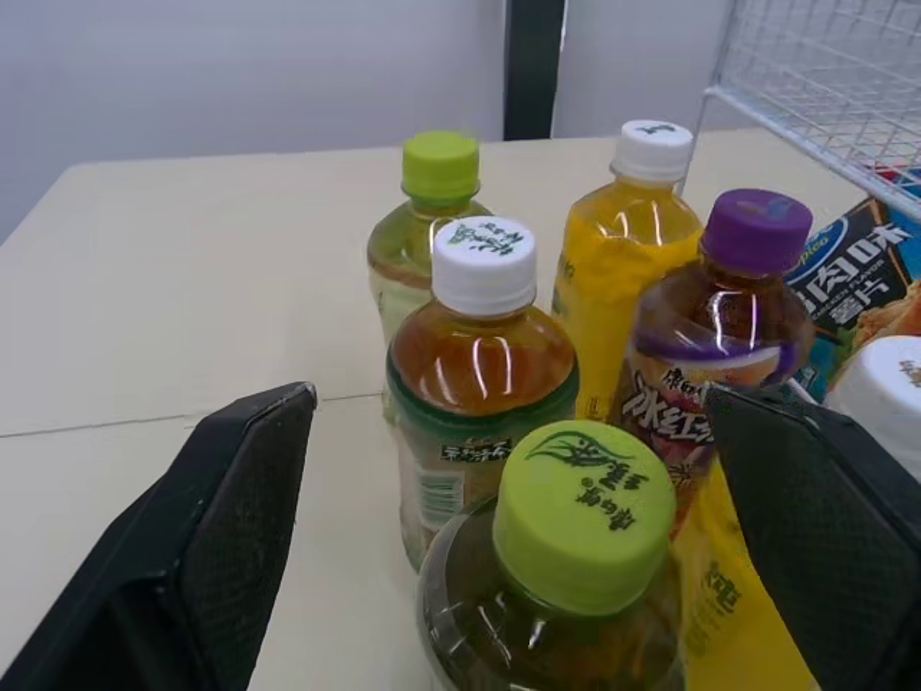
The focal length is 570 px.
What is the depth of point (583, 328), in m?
0.260
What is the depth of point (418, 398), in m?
0.168
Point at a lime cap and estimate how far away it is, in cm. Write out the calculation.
Pixel: (586, 495)
Edge pixels: (567, 611), (601, 424)
Apparent size = sqrt((601 - 567)**2 + (611 - 424)**2) = 190 px
Real size ~ 3.4 cm
Distance = focal length * real size / apparent size = 570 * 3.4 / 190 = 10.2 cm
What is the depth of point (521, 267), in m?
0.151
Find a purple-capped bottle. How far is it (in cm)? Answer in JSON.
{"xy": [721, 320], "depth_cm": 18.3}
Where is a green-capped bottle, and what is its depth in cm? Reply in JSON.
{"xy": [439, 159], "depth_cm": 20.4}
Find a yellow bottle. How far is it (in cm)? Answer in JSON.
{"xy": [631, 231], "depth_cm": 23.2}
